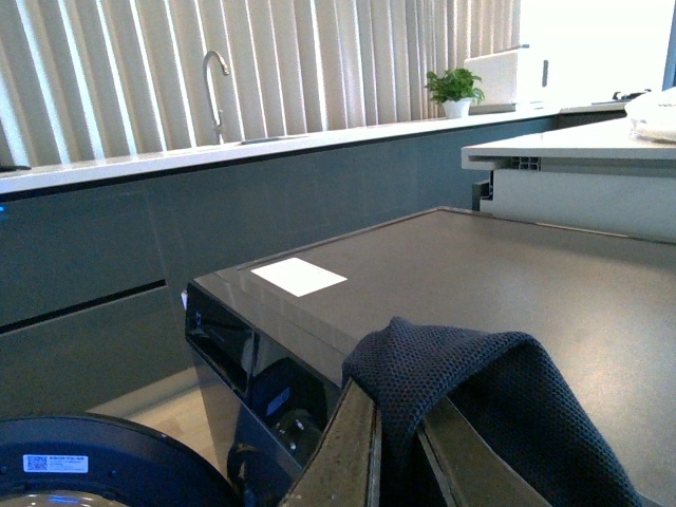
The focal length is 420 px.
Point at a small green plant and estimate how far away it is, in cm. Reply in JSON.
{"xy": [455, 82], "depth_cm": 234.2}
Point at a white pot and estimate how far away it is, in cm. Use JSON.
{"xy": [456, 108], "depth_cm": 241.5}
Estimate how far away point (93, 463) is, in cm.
51.1
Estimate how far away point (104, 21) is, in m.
1.544
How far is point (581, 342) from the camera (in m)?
0.344
